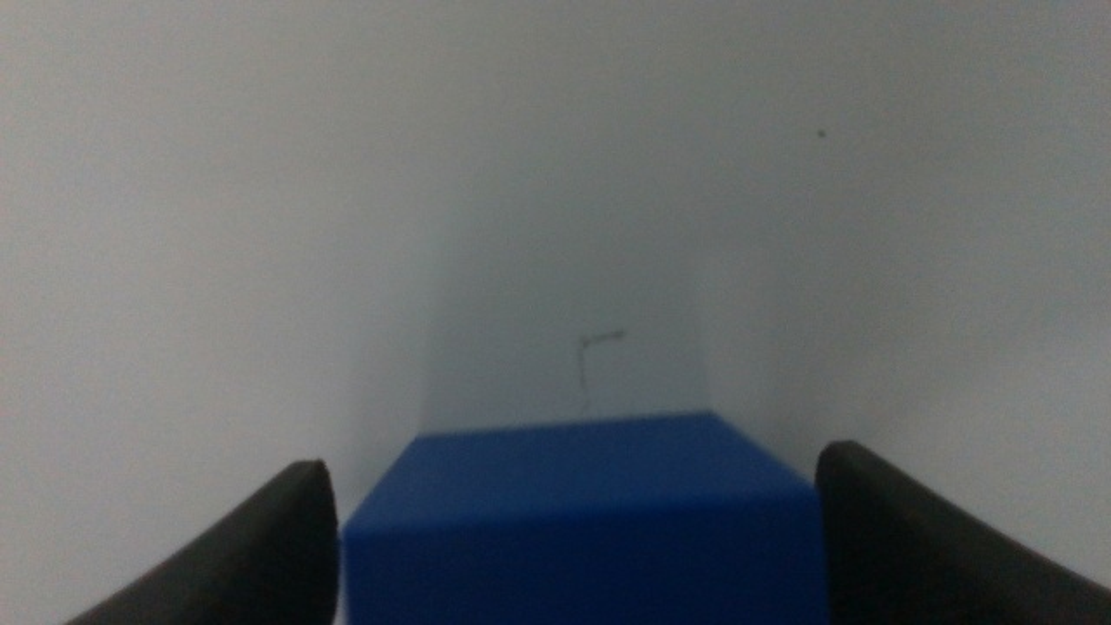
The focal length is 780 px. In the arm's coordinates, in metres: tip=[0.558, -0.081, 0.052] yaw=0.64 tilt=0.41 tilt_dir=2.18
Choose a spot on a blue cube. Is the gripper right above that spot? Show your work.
Blue cube: pixel (582, 519)
Going straight down, the gripper lands at: (588, 505)
Offset right in the image ~ -0.002 m
Offset up in the image ~ 0.001 m
Image right, in the arm's axes = (cos(yaw), sin(yaw)) = (cos(0.64), sin(0.64)) = (0.802, 0.597)
Image up, in the arm's axes = (-sin(yaw), cos(yaw)) = (-0.597, 0.802)
Move = offset right * image right + offset up * image up = -0.002 * (0.802, 0.597) + 0.001 * (-0.597, 0.802) = (-0.002, 0.000) m
Goal = tip + move = (0.558, -0.081) + (-0.002, 0.000) = (0.556, -0.081) m
Length of the move = sqrt((-0.002)**2 + 0.000**2) = 0.002 m
Lined up (within 0.02 m)? 0.002 < 0.02, so yes
